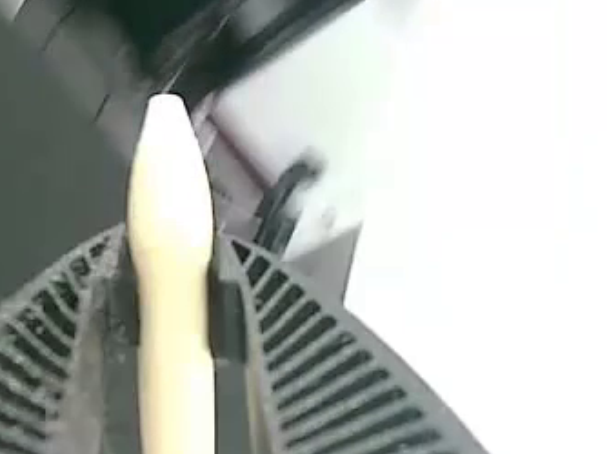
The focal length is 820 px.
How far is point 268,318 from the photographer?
4.59 inches

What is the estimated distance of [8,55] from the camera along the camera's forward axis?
39.9 centimetres

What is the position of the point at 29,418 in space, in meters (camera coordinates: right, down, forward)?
(-0.031, 0.022, 0.095)

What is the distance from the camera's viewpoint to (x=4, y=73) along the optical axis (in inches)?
15.51

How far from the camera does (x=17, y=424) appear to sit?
0.308ft

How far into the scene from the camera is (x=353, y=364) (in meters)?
0.11

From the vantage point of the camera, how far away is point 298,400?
102 mm

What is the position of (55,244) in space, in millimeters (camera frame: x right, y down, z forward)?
(-117, 8, 385)

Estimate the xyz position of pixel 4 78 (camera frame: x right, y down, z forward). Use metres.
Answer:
(-0.148, -0.073, 0.393)

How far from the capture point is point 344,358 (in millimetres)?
109

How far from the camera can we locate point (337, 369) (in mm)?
107

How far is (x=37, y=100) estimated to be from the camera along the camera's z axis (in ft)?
1.32
